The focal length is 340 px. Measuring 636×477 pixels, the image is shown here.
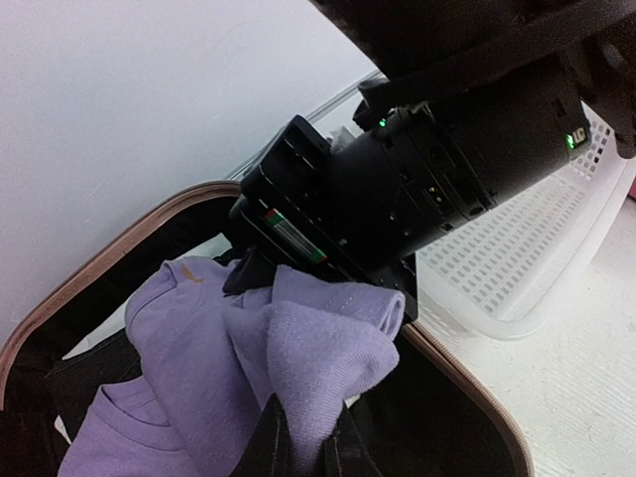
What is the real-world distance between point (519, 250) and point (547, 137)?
292mm

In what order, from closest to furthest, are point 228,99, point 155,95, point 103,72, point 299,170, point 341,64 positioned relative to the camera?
point 299,170, point 103,72, point 155,95, point 228,99, point 341,64

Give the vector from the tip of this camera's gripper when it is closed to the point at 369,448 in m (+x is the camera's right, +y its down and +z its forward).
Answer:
(0.049, 0.121, 0.142)

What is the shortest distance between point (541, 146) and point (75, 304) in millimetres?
415

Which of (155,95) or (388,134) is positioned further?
(155,95)

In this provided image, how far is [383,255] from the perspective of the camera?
0.457 ft

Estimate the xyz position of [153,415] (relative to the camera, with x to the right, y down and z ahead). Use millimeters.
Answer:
(-99, 116, 179)

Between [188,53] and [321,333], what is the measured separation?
1.523 feet

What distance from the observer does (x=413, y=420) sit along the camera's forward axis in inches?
9.17

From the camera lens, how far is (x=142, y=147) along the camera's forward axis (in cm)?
43.7

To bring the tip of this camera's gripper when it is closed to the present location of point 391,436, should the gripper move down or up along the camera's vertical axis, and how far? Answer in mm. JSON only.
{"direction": "down", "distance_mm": 112}

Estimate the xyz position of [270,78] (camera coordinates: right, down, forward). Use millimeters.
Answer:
(-66, -264, 536)

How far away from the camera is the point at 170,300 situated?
7.54 inches

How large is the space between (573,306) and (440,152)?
0.300 metres

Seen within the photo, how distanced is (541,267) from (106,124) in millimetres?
558

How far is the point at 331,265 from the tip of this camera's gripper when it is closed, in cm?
6.3

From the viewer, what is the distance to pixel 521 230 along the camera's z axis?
0.347m

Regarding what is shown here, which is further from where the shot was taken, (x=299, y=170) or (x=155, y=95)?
(x=155, y=95)

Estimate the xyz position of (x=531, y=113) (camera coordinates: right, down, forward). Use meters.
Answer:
(0.071, -0.038, 0.089)

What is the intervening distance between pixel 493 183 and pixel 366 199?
48mm

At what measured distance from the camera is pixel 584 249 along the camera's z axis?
0.206 meters

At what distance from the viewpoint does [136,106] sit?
1.316ft

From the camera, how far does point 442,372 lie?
0.617 ft

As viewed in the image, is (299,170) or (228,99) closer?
(299,170)

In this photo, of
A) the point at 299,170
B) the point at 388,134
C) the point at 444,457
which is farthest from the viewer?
the point at 444,457

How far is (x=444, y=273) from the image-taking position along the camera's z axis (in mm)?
340

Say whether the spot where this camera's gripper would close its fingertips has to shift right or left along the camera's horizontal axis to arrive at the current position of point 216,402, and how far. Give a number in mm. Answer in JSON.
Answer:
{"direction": "left", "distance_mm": 43}
